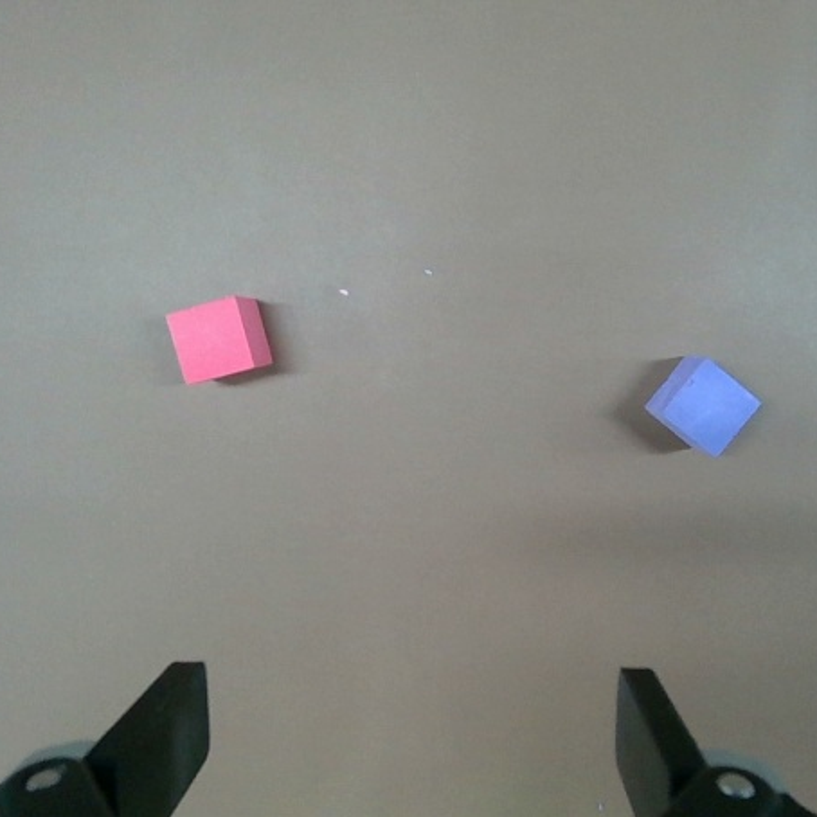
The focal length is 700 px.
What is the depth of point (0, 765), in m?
0.686
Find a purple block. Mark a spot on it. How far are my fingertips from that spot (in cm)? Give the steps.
Where the fingertips would meet: pixel (413, 703), depth ≈ 16.4 cm
Purple block: pixel (700, 404), depth ≈ 56.9 cm
Forward = object depth - fingertip depth = 56.9 - 16.4 = 40.5 cm
Right of the fingertips ≈ 20.9 cm
Down from the fingertips ≈ -9.1 cm
Straight-line distance = √(forward² + right² + down²) = √(40.5² + 20.9² + (-9.1)²) = 46.5 cm
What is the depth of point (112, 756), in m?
0.116
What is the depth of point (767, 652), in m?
0.662
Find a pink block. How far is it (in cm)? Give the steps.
Position in the image: (218, 337)
Opposite edges: (176, 349), (263, 327)
Size in the image = √((263 - 176)² + (349 - 327)²) = 90 px
Actual size ≈ 7.3 cm
Distance from the camera = focal length × actual size / size in the image = 700 × 7.3 / 90 = 56.8 cm
